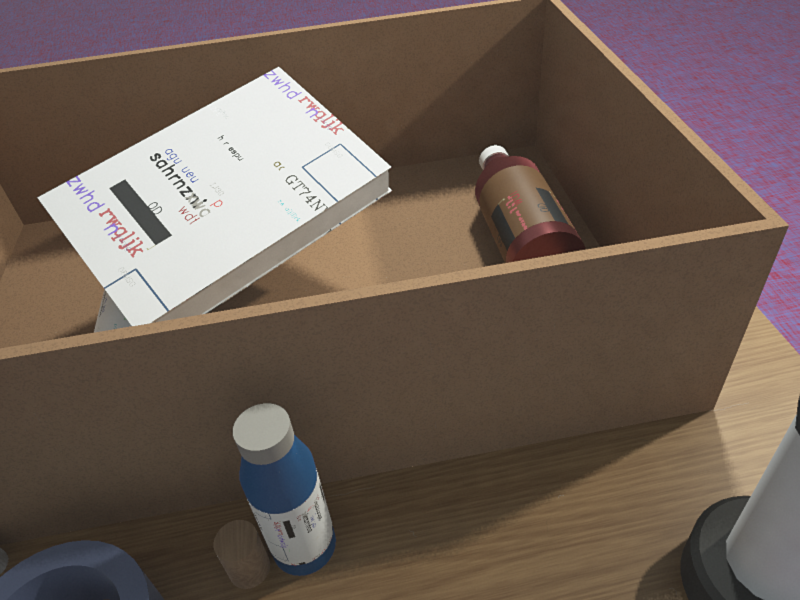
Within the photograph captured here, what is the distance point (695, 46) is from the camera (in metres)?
2.582

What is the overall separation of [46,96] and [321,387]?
17.95 inches

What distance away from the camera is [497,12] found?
26.00 inches

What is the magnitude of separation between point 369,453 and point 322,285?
210mm

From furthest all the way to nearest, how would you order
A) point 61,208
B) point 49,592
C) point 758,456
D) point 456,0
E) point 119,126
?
1. point 456,0
2. point 119,126
3. point 61,208
4. point 758,456
5. point 49,592

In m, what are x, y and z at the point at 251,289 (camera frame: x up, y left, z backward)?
(0.010, 0.140, -0.623)

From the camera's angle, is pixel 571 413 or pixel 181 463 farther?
pixel 571 413

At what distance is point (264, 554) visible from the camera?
41.6cm

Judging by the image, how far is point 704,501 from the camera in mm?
438

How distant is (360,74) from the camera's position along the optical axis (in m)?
0.679

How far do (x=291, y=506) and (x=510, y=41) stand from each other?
20.67 inches

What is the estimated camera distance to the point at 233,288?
0.512m

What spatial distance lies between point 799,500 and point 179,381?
1.049 feet

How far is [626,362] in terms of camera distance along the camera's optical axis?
434 millimetres

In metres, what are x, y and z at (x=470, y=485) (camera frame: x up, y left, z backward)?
(-0.129, -0.049, -0.460)

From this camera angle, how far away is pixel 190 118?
0.573m

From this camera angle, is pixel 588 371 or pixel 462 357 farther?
pixel 588 371
